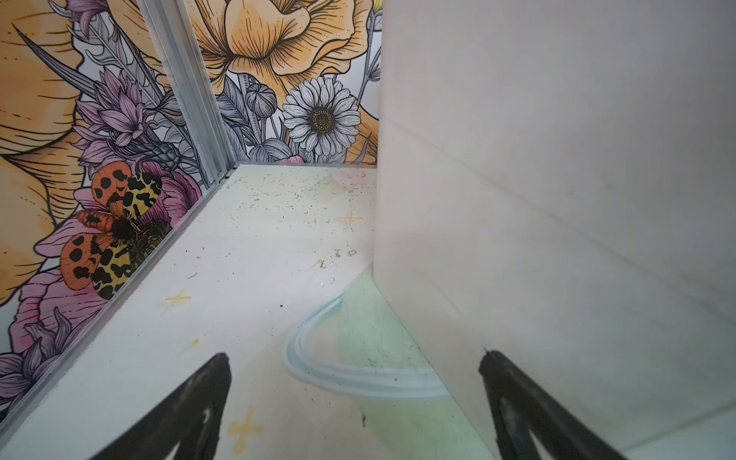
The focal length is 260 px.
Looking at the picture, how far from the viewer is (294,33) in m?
0.36

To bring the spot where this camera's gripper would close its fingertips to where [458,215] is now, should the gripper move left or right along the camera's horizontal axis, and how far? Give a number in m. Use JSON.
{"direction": "right", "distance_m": 0.049}

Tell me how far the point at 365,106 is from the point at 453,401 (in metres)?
0.37

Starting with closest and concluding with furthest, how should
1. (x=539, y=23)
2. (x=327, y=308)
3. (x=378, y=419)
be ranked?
(x=539, y=23) → (x=378, y=419) → (x=327, y=308)

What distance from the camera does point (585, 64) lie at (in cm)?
7.1

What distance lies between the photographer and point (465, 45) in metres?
0.10

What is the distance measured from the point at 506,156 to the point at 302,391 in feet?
0.65

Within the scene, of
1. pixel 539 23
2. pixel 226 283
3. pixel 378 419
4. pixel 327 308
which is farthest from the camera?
pixel 226 283

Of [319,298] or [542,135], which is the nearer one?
[542,135]

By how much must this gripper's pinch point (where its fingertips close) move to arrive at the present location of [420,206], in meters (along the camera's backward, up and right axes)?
(-0.060, 0.060, 0.035)

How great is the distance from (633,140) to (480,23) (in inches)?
2.34

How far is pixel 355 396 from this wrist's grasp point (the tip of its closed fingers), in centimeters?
12.0

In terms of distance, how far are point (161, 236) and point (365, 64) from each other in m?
0.36

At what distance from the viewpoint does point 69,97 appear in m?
0.26

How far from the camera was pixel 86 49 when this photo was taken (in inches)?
10.87

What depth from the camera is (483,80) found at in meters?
0.10

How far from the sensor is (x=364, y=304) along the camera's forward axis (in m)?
0.25

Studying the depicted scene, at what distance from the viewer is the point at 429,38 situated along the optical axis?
0.361 ft

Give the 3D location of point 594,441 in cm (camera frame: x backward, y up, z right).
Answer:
(-6.4, -5.1, 5.8)

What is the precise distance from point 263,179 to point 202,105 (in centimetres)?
14.4

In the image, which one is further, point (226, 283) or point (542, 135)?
point (226, 283)

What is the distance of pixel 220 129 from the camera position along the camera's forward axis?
449mm

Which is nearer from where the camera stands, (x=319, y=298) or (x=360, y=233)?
(x=319, y=298)

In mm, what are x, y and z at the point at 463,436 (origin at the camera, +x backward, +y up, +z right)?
(-179, -138, 70)

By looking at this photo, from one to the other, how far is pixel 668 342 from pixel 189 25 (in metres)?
0.54

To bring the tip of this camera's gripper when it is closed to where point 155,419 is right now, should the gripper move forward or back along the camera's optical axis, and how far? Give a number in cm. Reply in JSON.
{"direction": "back", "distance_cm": 3.0}

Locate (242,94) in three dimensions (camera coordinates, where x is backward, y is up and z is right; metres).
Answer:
(-0.416, 0.196, -0.194)
